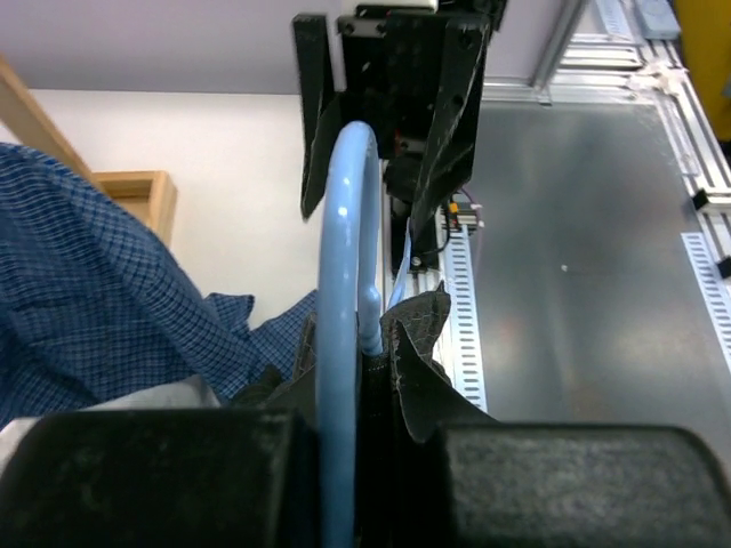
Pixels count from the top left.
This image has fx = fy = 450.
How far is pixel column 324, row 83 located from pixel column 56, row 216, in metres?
0.196
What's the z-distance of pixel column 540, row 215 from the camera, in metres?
0.709
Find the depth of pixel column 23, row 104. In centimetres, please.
49.5
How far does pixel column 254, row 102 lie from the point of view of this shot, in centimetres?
79.9
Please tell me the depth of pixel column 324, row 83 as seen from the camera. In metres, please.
0.289
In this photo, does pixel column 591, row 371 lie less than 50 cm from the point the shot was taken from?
No
